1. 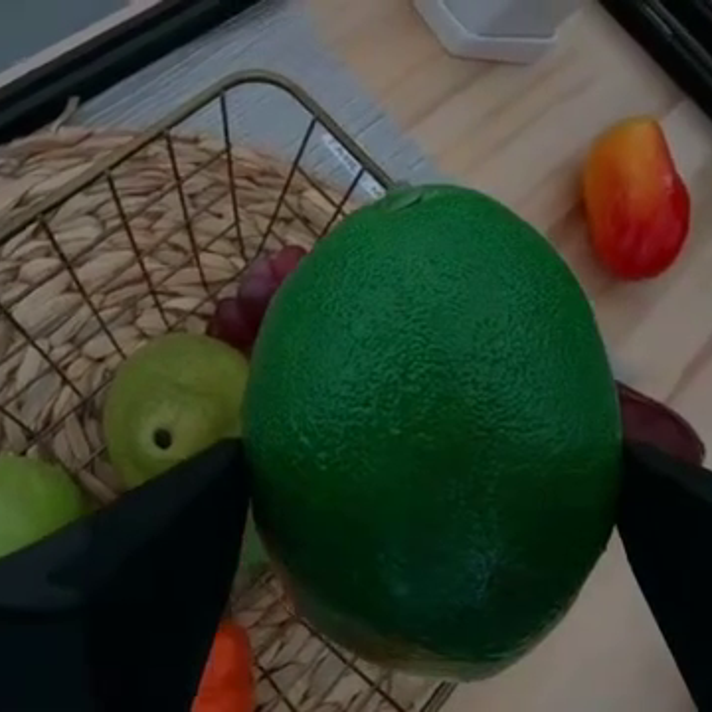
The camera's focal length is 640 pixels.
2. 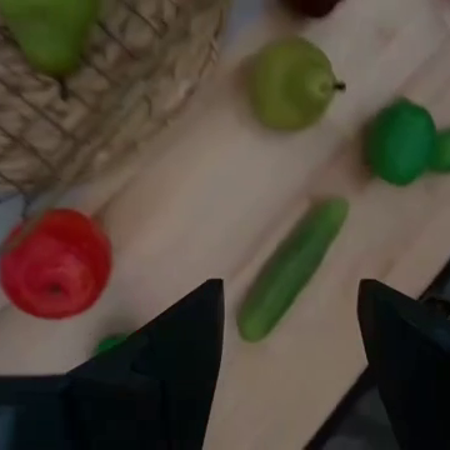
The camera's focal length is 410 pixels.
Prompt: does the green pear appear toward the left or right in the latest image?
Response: right

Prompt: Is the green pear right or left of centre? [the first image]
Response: left

